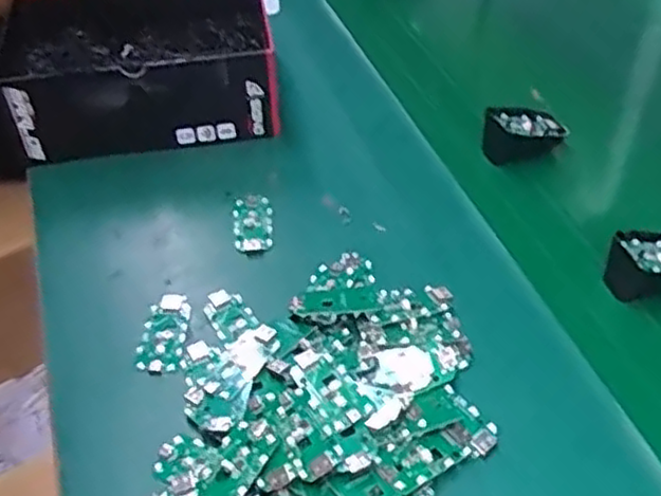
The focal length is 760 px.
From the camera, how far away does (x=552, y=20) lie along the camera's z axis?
1.561 metres

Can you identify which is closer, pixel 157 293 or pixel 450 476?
pixel 450 476

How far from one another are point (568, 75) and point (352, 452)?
1.315 meters

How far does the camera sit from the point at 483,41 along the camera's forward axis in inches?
65.00

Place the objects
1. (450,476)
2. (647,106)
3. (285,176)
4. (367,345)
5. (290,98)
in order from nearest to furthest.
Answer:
(450,476) < (367,345) < (285,176) < (290,98) < (647,106)

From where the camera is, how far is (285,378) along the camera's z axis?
49.4 centimetres

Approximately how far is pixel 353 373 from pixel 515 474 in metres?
0.114

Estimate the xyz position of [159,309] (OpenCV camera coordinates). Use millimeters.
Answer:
(-126, 45, 551)

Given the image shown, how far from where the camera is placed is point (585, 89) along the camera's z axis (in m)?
1.574

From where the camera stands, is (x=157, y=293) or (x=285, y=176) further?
(x=285, y=176)

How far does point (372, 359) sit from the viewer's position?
50.0cm

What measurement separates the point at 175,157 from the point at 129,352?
0.235m

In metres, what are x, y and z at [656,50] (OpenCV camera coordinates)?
(0.623, -0.378, 1.503)

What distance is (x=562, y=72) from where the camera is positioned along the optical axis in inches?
62.46

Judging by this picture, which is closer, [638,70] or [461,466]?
[461,466]

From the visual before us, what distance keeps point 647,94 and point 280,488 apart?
4.393 ft

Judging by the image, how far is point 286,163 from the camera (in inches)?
26.88

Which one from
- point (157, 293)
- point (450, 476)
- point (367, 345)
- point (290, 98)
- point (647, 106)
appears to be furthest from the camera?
point (647, 106)

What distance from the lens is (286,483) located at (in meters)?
0.436

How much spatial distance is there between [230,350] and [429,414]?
0.142 m

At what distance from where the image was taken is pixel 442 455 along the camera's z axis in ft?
1.502

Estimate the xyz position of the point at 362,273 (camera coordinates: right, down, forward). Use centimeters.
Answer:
(2.4, 1.9, 57.5)

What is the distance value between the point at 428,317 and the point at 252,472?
16.7 cm
